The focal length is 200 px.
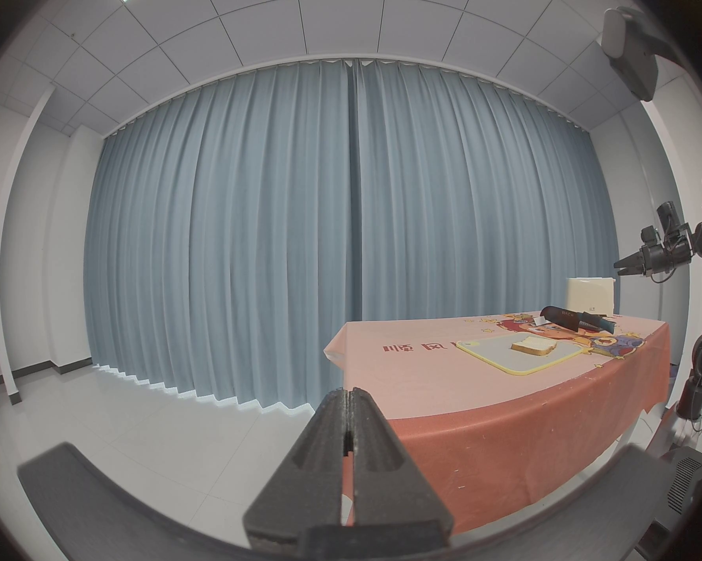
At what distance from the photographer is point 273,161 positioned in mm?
1248

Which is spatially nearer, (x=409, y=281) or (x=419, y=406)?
(x=419, y=406)

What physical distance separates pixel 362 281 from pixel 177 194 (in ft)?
5.173

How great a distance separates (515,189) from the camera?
1263mm

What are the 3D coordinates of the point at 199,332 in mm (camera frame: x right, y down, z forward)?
(-1102, 375, 1241)

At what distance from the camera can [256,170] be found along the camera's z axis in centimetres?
122.2

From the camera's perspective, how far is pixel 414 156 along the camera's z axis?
4.143 ft

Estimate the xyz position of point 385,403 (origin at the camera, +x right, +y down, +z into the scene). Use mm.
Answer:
(44, 151, 226)

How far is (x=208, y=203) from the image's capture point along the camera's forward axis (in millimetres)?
1227

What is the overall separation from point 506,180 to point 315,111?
4.985ft

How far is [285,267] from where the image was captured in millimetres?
1240

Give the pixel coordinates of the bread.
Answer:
(534,345)

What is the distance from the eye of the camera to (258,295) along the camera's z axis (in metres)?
1.253

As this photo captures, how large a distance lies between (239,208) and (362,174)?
2.817 ft

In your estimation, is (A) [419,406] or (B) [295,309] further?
(B) [295,309]

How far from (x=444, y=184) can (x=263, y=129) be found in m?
1.348

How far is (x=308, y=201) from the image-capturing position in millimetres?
1235

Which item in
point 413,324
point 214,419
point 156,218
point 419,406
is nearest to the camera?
point 419,406
